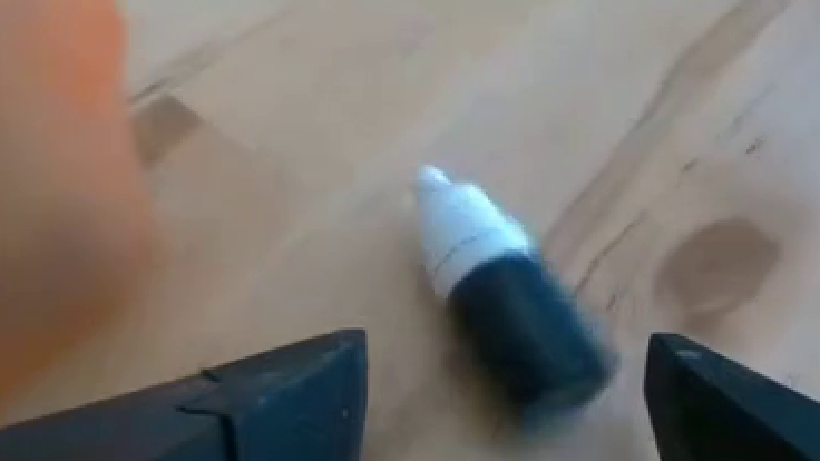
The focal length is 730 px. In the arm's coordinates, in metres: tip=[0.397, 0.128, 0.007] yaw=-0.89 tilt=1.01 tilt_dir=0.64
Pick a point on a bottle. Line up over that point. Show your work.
Bottle: pixel (540, 350)
Going straight down, the gripper lands at: (517, 360)
Offset right in the picture ≈ 0.003 m
Offset up in the picture ≈ 0.001 m
Picture right, in the arm's axes = (cos(yaw), sin(yaw)) = (cos(-0.89), sin(-0.89)) = (0.629, -0.777)
Picture up, in the arm's axes = (-sin(yaw), cos(yaw)) = (0.777, 0.629)
Move = offset right · picture right + offset up · picture up = 0.003 · (0.629, -0.777) + 0.001 · (0.777, 0.629) = (0.003, -0.002) m
New position = tip + move = (0.397, 0.128) + (0.003, -0.002) = (0.400, 0.126) m
Length of the move = √(0.003² + (-0.002)²) = 0.004 m
Lined up already (within 0.02 m)? 0.004 < 0.02, so yes
